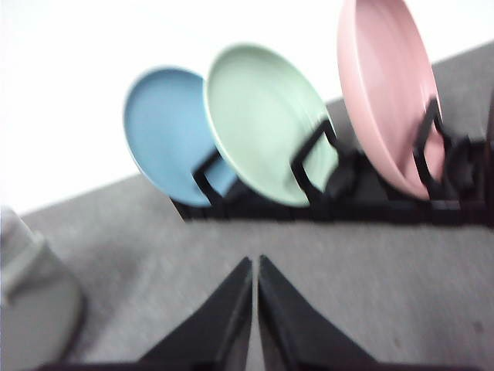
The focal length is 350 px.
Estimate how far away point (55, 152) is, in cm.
85.3
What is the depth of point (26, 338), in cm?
32.4
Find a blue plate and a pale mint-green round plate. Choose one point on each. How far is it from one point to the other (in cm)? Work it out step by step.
Blue plate: pixel (170, 141), depth ≈ 50.1 cm
Pale mint-green round plate: pixel (265, 107), depth ≈ 43.9 cm
Gap across the image ≈ 13.7 cm
Depth gap = 50.1 − 43.9 = 6.2 cm
Total distance = √(gap across the image² + depth gap²) = √(13.7² + 6.2²) = 15.0 cm
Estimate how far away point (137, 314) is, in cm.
38.4
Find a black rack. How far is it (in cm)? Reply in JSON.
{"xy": [357, 188], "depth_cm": 40.8}
